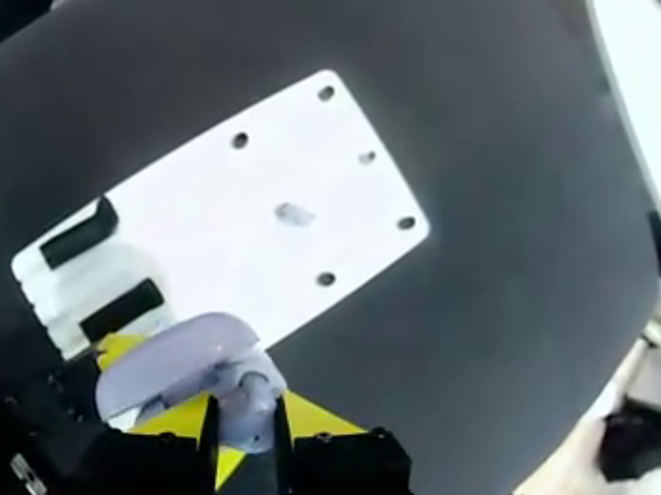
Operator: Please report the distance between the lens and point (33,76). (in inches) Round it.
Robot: 9 in.
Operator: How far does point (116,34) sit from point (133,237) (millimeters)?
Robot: 173 mm.
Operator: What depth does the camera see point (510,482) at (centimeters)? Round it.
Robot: 36 cm.
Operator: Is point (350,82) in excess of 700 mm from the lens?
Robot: No.
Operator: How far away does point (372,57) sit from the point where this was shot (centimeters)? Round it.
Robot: 32 cm.
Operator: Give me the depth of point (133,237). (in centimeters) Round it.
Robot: 26 cm.
